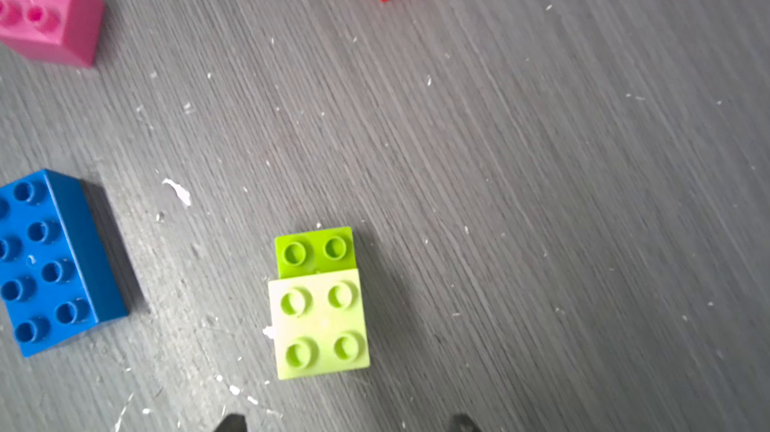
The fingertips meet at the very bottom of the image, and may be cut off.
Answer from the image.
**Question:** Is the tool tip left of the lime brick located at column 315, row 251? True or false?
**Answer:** False

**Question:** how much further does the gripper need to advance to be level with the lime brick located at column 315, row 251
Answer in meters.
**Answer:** 0.059m

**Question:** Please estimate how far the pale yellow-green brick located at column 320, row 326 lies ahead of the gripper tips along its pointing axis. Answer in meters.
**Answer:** 0.032m

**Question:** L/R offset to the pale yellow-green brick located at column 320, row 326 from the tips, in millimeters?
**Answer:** Left by 14mm

